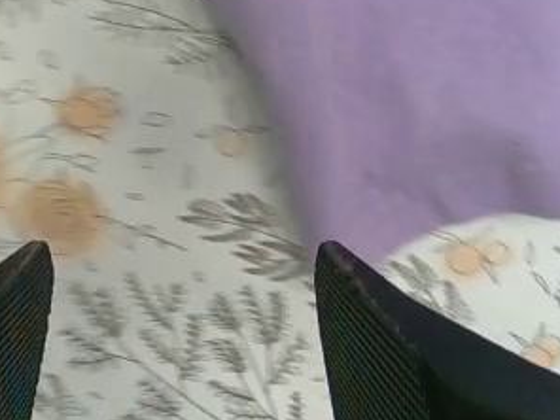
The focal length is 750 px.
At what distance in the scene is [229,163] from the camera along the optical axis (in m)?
0.245

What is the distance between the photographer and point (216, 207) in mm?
249

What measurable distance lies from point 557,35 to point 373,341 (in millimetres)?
171

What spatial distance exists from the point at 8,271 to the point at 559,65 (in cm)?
19.1

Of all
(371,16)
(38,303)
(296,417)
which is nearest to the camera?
(38,303)

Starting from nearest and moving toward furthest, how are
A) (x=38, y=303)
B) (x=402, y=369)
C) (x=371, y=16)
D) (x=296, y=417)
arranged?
(x=402, y=369)
(x=38, y=303)
(x=371, y=16)
(x=296, y=417)

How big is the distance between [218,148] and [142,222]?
3.6cm

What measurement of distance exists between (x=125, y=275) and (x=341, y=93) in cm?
9.5

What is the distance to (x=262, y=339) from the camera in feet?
0.874

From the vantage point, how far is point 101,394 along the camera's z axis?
268 millimetres

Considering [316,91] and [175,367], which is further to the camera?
[175,367]

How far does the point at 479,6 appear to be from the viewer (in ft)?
0.776

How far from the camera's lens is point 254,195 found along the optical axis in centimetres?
25.0

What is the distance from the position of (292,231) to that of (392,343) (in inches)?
6.26

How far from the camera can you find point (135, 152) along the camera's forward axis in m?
0.241

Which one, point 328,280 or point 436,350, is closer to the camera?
point 436,350

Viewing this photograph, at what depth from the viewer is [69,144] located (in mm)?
238

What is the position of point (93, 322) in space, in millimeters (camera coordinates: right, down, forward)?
(-66, 40, 259)

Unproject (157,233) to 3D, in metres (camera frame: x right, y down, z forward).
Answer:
(-0.042, 0.008, 0.251)

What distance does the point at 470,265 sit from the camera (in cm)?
26.4

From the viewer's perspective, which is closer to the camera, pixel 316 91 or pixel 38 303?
pixel 38 303

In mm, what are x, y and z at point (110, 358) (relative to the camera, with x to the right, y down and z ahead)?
(-61, 53, 264)

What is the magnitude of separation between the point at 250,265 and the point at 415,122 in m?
0.073
